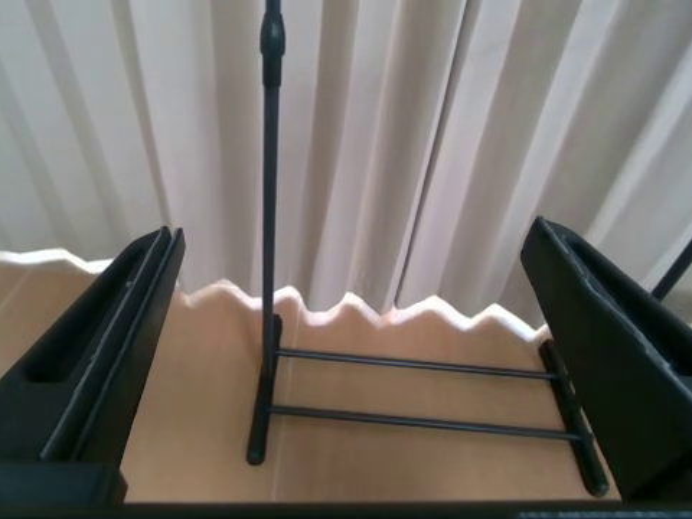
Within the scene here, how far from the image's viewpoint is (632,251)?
123.0cm

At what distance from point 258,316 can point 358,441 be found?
0.45 m

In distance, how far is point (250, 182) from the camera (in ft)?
3.56

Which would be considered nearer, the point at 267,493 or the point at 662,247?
the point at 267,493

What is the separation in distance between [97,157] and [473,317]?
43.46 inches

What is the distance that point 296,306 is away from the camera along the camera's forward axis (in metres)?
1.38

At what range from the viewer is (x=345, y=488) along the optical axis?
101.3 centimetres

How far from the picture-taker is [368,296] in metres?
1.33

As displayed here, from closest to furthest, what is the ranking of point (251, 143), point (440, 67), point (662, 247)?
point (440, 67)
point (251, 143)
point (662, 247)

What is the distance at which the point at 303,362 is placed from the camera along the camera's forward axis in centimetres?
124.5

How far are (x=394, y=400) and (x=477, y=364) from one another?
0.887ft

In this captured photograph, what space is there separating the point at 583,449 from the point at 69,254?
147.3 cm

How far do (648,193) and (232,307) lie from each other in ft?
3.60

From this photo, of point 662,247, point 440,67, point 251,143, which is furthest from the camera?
point 662,247

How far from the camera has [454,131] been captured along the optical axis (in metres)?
0.97

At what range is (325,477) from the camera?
1023 mm

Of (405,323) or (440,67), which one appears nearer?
(440,67)

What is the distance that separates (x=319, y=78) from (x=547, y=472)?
1.00 m

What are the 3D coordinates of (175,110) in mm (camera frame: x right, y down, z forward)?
(-363, -318, 980)

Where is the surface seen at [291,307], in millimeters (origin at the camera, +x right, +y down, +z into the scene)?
(-159, 140, 1375)

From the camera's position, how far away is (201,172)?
109.6 cm

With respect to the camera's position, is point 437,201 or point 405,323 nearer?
point 437,201

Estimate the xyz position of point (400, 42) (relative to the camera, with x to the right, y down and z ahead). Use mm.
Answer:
(100, -407, 887)
